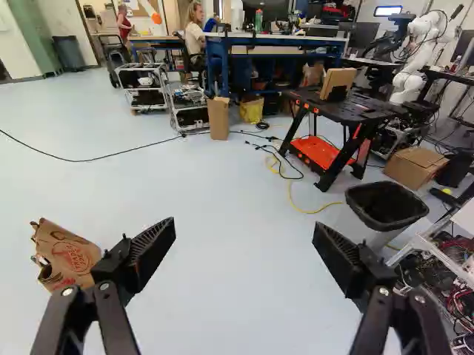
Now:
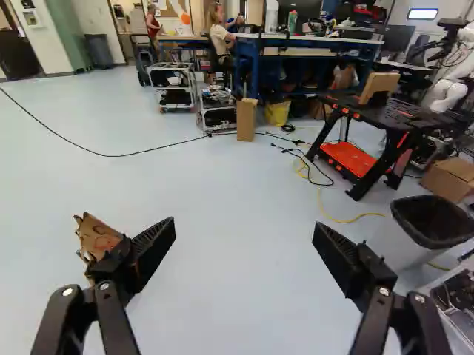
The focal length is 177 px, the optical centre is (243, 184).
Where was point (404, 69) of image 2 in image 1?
[372, 65]
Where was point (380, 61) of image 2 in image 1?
[348, 57]
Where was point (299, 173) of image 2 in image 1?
[271, 168]
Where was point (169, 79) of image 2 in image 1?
[139, 80]
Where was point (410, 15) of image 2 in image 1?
[377, 13]
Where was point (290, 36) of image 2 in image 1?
[257, 35]
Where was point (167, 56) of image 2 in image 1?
[139, 57]
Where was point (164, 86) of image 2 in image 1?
[134, 86]
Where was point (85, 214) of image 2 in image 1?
[41, 219]
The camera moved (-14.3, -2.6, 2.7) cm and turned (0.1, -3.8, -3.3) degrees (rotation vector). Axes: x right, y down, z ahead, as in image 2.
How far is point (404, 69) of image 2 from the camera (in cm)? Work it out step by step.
In image 1: (372, 65)
Lens distortion: too large to triangulate
Depth ~ 302.2 cm
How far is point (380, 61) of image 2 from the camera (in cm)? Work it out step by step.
In image 1: (348, 57)
Lens distortion: small
Without the rotation = (348, 57) rotated by (-0.1, 3.8, 3.3) degrees = (372, 59)
Disparity in x = 372 - 380 = -8 px, too small to triangulate
Depth ~ 320.8 cm
